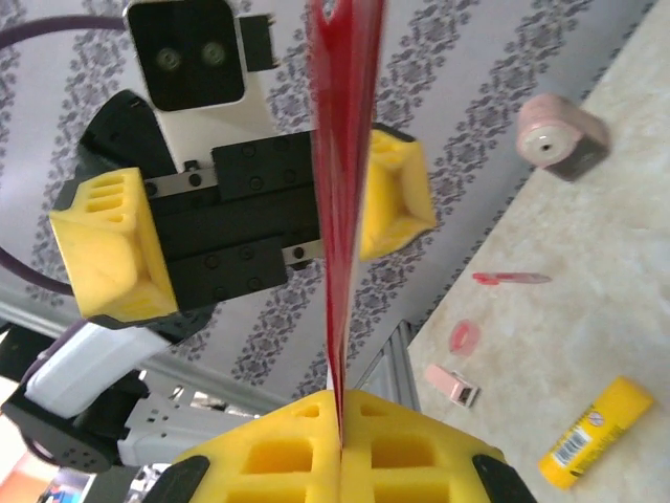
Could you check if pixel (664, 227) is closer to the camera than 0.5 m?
Yes.
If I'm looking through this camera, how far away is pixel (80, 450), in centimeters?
40.1 cm.
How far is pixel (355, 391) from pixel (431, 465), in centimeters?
2.5 cm.
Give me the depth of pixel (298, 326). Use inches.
30.2 in.
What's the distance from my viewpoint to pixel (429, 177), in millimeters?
645 mm.
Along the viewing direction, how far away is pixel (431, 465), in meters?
0.066 m.
